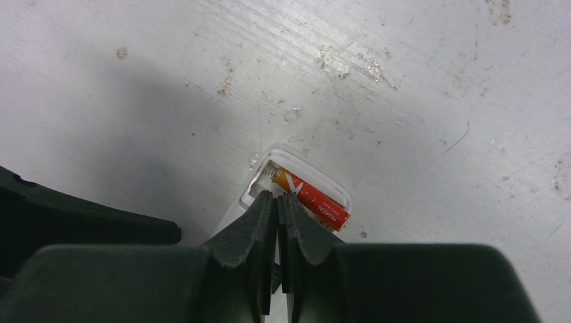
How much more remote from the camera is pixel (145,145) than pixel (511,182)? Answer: 0.024 m
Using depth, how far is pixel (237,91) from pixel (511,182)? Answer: 0.147 m
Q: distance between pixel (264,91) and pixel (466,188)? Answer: 0.115 m
